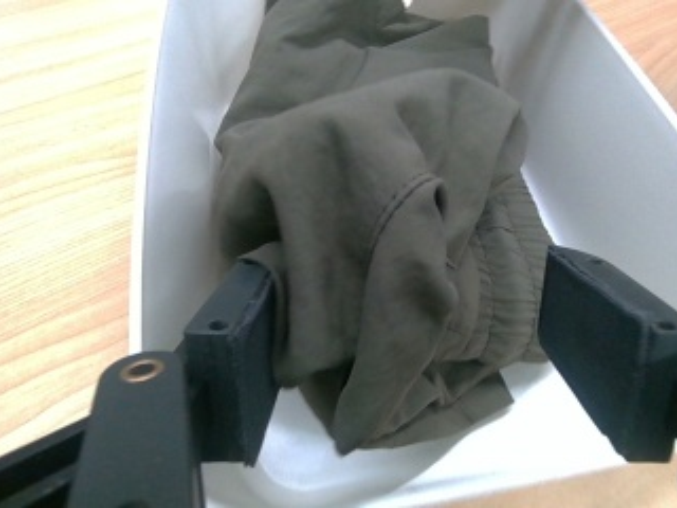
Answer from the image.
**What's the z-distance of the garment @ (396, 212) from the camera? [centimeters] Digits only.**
9.4

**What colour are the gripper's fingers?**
Black

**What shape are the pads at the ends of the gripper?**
The gripper pads are blocky and roughly rectangular.

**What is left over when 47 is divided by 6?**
Dividing 47 by 6 leaves a remainder of 5.

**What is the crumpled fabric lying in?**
A white box or tray

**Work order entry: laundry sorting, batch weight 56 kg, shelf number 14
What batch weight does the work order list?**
56 kg

